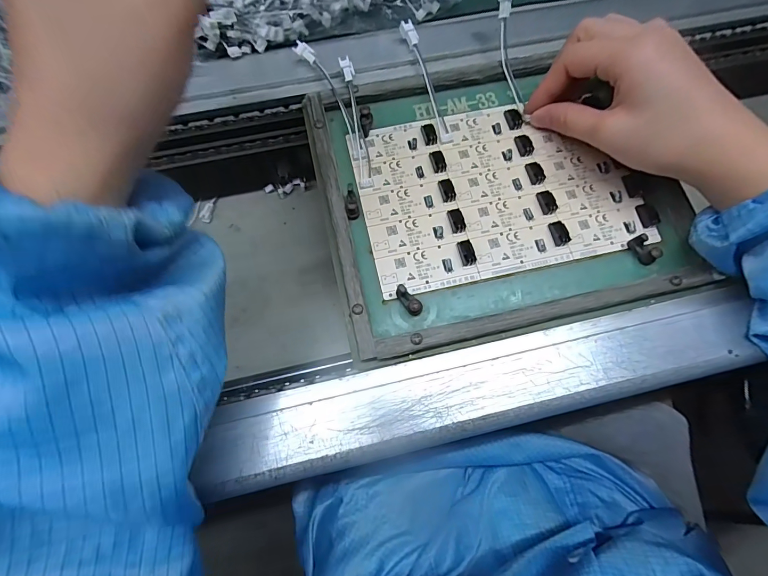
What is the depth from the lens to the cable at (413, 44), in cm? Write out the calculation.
Edges: (404, 21), (449, 143)
Real span parallel to the image plane ≈ 9.7 cm
Apparent span = √((449 - 404)² + (143 - 21)²) = 130 px
Focal length ≈ 380 px
Depth = focal length × real span / apparent span = 380 × 9.7 / 130 = 28.4 cm
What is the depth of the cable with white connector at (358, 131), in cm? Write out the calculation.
Edges: (346, 56), (367, 188)
Real span parallel to the image plane ≈ 9.5 cm
Apparent span = √((367 - 346)² + (188 - 56)²) = 134 px
Depth = focal length × real span / apparent span = 380 × 9.5 / 134 = 26.9 cm
